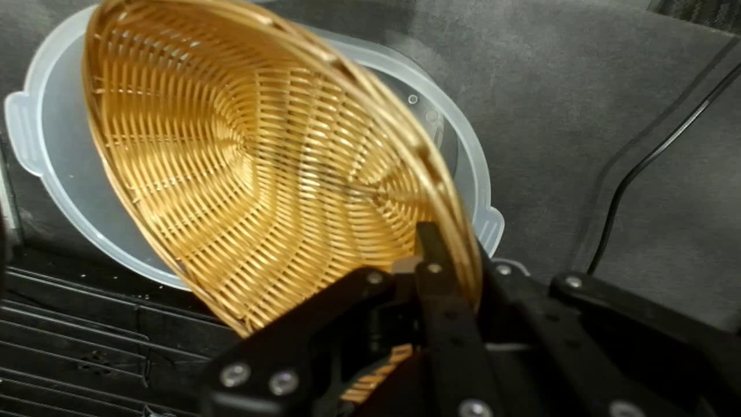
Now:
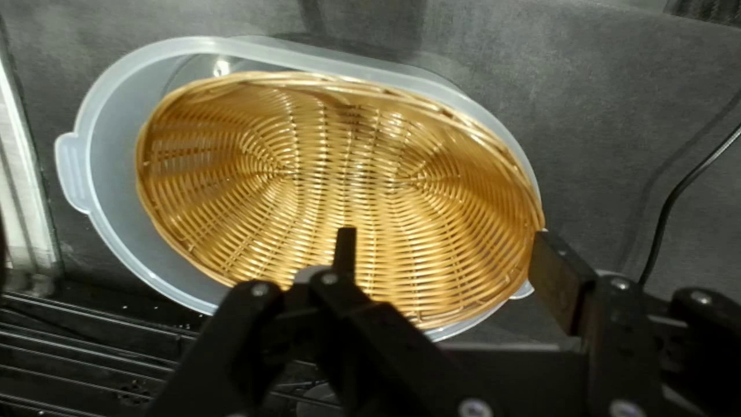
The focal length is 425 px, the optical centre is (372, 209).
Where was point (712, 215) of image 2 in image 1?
[661, 206]
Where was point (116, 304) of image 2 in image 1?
[75, 273]
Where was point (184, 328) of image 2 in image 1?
[143, 298]
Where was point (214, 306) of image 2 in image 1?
[171, 275]
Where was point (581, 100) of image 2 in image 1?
[540, 86]
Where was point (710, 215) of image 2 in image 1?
[659, 206]
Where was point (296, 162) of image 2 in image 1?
[259, 135]
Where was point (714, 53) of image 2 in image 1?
[667, 46]
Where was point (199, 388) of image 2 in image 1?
on the gripper
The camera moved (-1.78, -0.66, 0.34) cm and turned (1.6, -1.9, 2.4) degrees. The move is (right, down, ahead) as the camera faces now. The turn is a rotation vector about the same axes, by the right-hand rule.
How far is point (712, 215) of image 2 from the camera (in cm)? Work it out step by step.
Same point in image 1: (661, 206)
Lens distortion: small
Without the rotation = (661, 206) rotated by (-1.6, 1.9, -2.4) degrees = (682, 205)
Disparity in x = 682 − 712 = -30 px
Pixels from centre = 682 − 372 = 310 px
Depth = (focal length × move right − pixels from centre × move ahead) ÷ disparity = (425 × (-1.78) − 310 × 0.34) ÷ (-30) = (-756.5 − 105.4) ÷ (-30) = -861.9 ÷ (-30) = 28.7 cm
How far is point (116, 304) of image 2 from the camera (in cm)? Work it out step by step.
Same point in image 1: (75, 273)
Lens distortion: small
Without the rotation = (75, 273) rotated by (-1.6, 1.9, -2.4) degrees = (97, 296)
Disparity in x = 97 − 116 = -19 px
Pixels from centre = 97 − 372 = -275 px
Depth = (focal length × move right − pixels from centre × move ahead) ÷ disparity = (425 × (-1.78) − (-275) × 0.34) ÷ (-19) = (-756.5 − (-93.5)) ÷ (-19) = -663 ÷ (-19) = 34.9 cm
